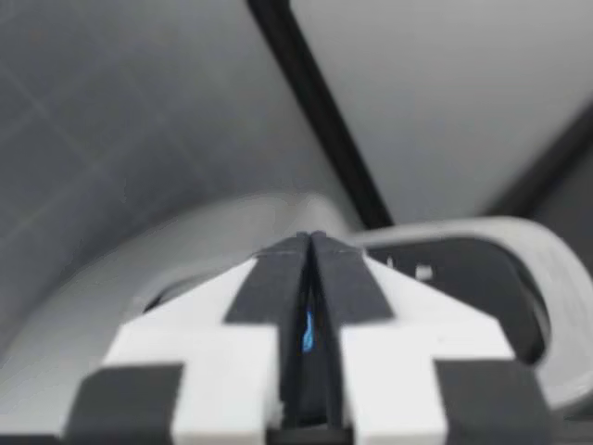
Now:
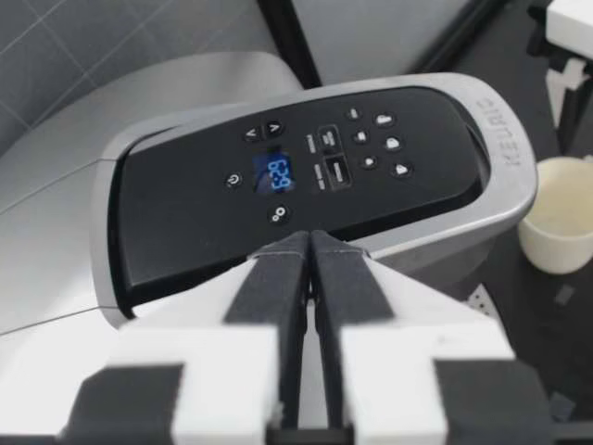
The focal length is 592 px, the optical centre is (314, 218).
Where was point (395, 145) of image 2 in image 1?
hidden
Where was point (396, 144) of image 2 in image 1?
hidden
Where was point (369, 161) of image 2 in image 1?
hidden
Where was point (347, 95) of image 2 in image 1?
[392, 243]
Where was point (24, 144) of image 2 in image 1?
[81, 281]
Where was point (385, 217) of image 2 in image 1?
hidden
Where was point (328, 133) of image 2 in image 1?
hidden
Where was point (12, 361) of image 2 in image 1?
out of view
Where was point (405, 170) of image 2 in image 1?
hidden
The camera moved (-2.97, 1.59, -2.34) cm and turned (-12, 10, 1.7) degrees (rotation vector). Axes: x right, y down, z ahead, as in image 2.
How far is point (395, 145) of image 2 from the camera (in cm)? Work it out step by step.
Match in image 1: hidden, so can't triangulate
Depth by eye ≈ 27.9 cm
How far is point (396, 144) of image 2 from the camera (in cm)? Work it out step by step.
Match in image 1: hidden, so can't triangulate
Depth by eye ≈ 27.9 cm
